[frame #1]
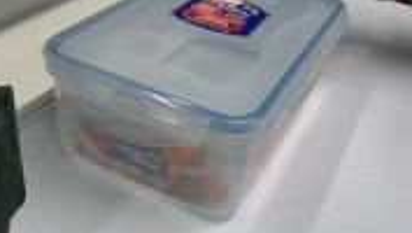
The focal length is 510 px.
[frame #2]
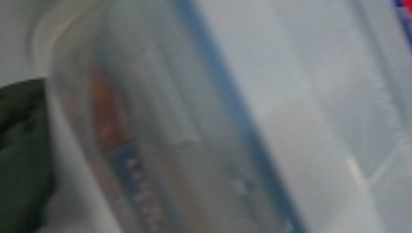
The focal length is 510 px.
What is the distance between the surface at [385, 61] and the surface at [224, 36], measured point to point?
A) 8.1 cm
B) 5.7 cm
B) 5.7 cm
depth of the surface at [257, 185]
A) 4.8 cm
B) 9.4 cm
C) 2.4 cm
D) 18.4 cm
B) 9.4 cm
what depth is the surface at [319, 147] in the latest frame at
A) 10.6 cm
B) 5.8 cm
A) 10.6 cm
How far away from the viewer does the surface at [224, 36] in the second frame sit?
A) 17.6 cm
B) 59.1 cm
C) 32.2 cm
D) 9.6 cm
D) 9.6 cm
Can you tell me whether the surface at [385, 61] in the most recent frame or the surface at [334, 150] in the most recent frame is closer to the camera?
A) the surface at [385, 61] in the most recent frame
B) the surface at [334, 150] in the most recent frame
B) the surface at [334, 150] in the most recent frame
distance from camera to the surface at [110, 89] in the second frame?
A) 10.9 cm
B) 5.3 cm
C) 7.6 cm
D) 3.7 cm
A) 10.9 cm
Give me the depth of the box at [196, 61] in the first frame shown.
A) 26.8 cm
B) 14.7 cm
A) 26.8 cm
